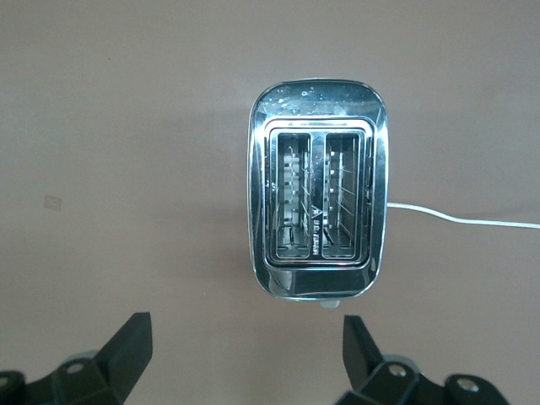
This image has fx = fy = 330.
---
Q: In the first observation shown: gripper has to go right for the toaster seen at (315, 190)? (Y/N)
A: Y.
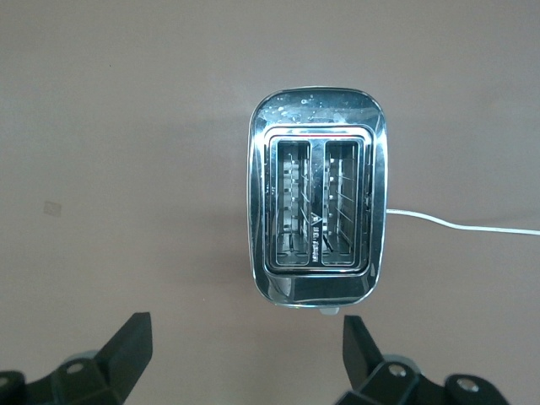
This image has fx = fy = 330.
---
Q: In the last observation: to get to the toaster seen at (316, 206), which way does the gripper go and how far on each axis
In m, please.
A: 0.062 m right, 0.032 m up and 0.205 m forward, relative to the hand.
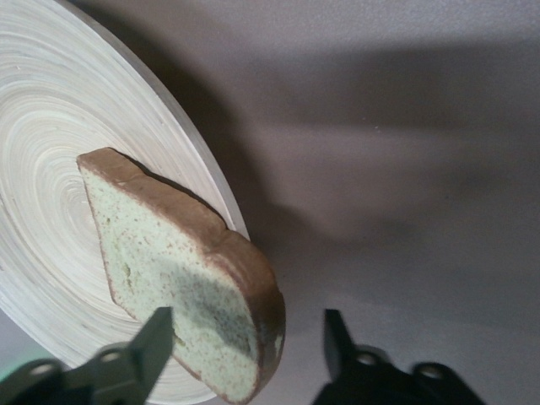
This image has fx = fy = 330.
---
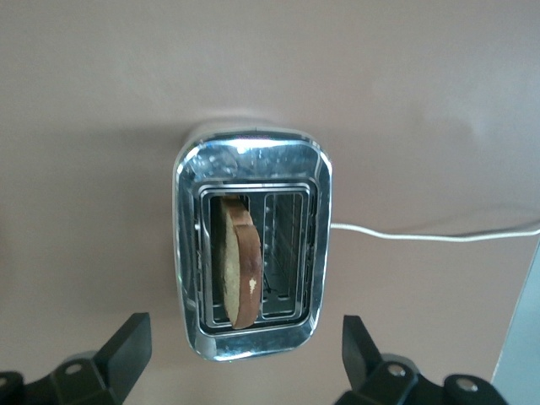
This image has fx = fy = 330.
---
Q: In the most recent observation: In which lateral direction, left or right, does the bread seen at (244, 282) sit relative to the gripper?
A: The bread seen at (244, 282)? left.
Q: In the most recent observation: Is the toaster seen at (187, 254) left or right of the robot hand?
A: My answer: left.
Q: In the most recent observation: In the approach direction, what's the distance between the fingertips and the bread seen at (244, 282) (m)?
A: Around 0.103 m forward.
